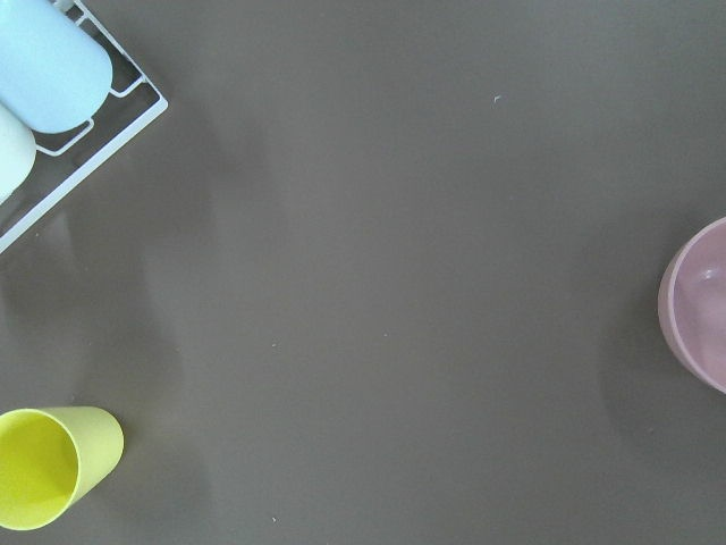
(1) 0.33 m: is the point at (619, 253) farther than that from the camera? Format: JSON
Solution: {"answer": true}
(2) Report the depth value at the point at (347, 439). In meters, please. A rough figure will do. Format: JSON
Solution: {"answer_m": 0.42}
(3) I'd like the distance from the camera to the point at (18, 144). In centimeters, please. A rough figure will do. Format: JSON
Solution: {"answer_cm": 36}
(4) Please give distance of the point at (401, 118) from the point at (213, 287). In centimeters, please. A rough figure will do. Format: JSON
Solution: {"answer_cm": 21}
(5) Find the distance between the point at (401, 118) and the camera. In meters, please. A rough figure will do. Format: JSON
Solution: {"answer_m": 0.44}
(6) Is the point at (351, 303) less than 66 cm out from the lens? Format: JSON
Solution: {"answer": true}
